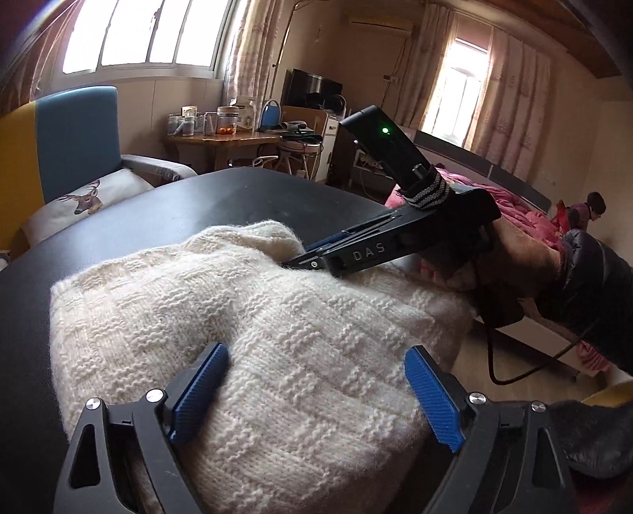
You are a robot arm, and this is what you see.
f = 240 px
> Work out how far the spot at pixel (x=150, y=113) is from the camera's viewpoint. (in metres) A rough figure will do.
~0.9 m
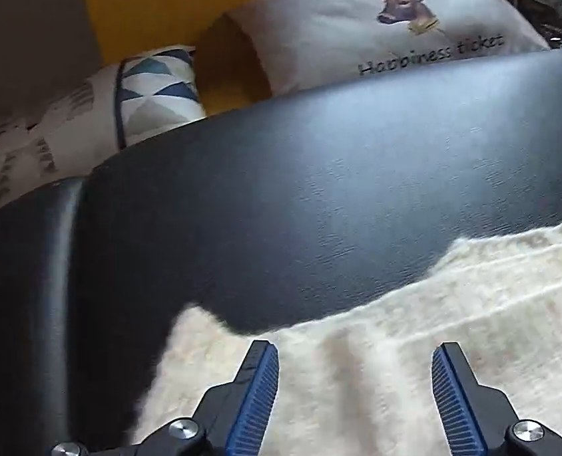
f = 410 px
> Work out how far the spot at pixel (x=396, y=274) is from the camera's viewpoint. (in metres) A rough figure will do.
~0.2 m
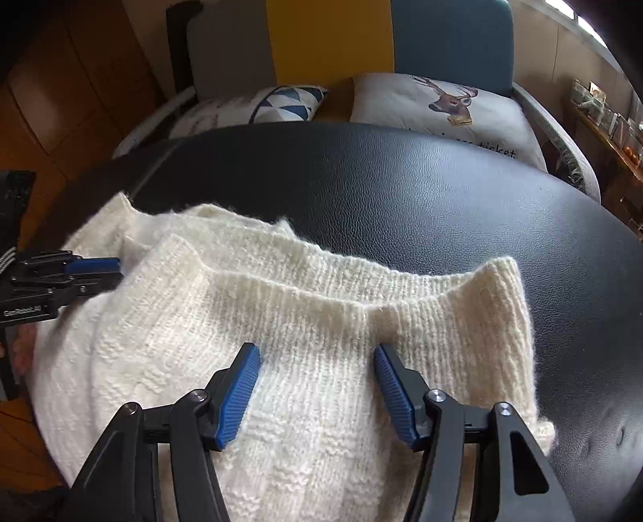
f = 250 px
> Work out how far the spot at pixel (x=433, y=334) is from the camera's viewpoint. (in metres) A rough figure will do.
~0.1 m
